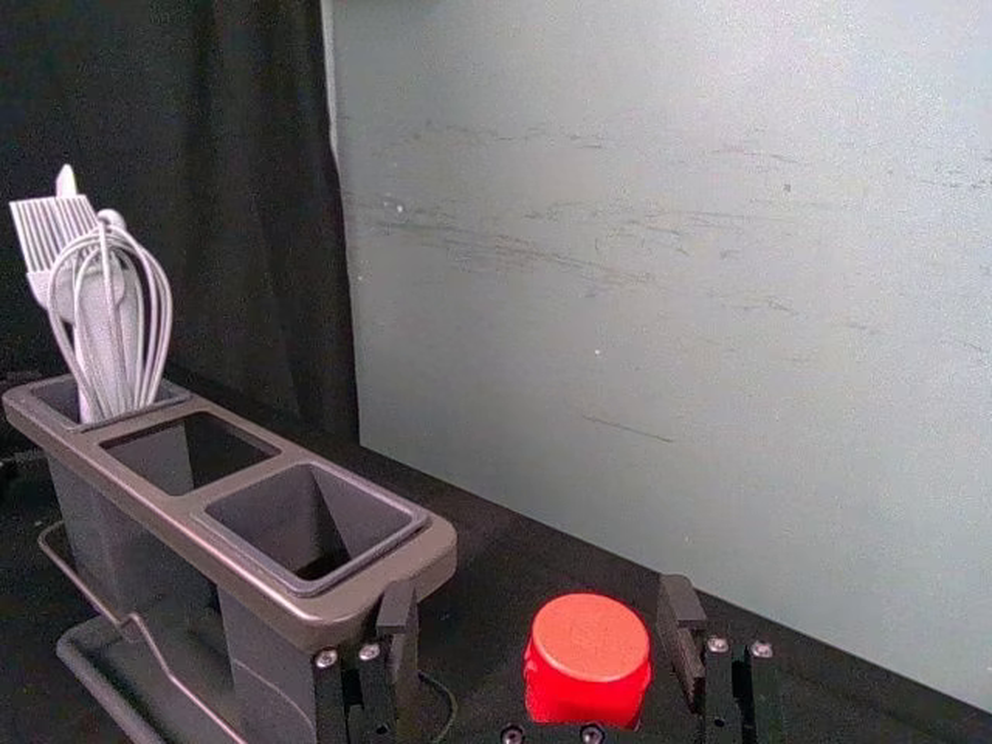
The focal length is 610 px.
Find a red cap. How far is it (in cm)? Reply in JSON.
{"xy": [586, 659], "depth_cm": 13.9}
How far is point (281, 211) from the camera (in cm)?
87.8
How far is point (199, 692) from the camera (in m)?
0.31
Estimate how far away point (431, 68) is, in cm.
76.9
